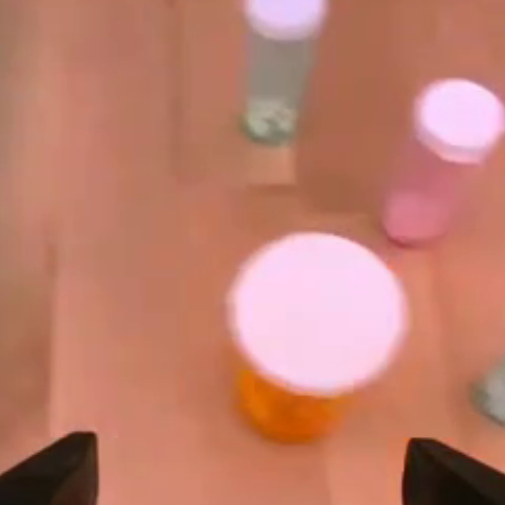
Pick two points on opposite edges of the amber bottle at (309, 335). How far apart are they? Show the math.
Actual size ≈ 4.4 cm
Edge pixels: (239, 272), (364, 385)
Apparent size = √((364 − 239)² + (385 − 272)²) = 169 px
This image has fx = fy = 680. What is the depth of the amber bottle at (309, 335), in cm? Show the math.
Depth = focal length × actual size ÷ apparent size = 680 × 4.4 ÷ 169 = 17.7 cm
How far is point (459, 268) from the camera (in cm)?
26.1
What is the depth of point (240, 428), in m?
0.236
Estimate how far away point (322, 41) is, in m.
0.306
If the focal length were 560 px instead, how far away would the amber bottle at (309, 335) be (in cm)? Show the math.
Depth = focal length × actual size ÷ apparent size = 560 × 4.4 ÷ 169 = 14.6 cm
